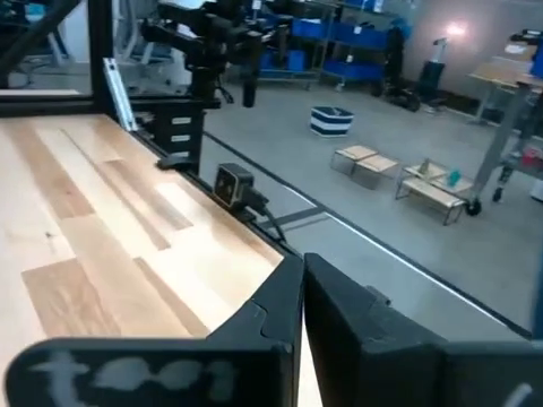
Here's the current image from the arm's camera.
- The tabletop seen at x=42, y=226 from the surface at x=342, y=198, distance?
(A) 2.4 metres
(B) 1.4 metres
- (A) 2.4 metres
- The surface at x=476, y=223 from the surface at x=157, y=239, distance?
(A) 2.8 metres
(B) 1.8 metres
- (A) 2.8 metres
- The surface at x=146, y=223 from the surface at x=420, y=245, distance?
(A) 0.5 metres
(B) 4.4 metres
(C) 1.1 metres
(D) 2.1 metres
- (D) 2.1 metres
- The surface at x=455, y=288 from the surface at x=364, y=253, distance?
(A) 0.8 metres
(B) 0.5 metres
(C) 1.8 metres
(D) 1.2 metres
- (B) 0.5 metres
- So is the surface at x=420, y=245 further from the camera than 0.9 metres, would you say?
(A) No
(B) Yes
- (B) Yes
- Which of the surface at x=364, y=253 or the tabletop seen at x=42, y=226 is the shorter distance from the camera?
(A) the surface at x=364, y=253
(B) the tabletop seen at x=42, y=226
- (B) the tabletop seen at x=42, y=226
